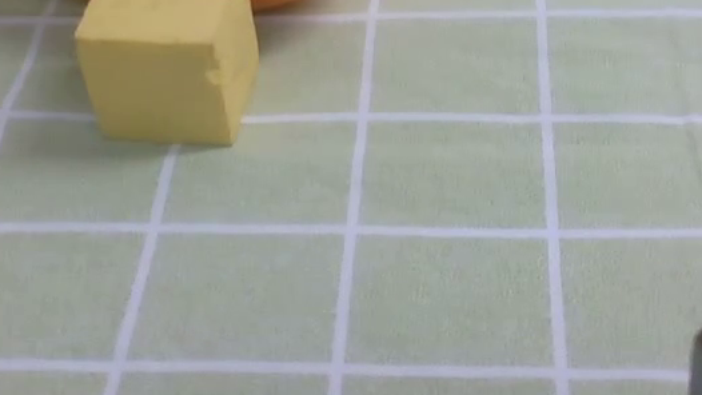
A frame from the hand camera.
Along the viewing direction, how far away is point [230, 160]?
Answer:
Roughly 30.7 cm.
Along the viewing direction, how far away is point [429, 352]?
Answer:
Roughly 26.1 cm.
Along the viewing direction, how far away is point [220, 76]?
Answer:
Roughly 29.5 cm.
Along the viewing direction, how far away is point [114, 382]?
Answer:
Roughly 26.5 cm.
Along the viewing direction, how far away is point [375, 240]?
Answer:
Roughly 28.4 cm.
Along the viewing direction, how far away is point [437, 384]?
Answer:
Roughly 25.6 cm.
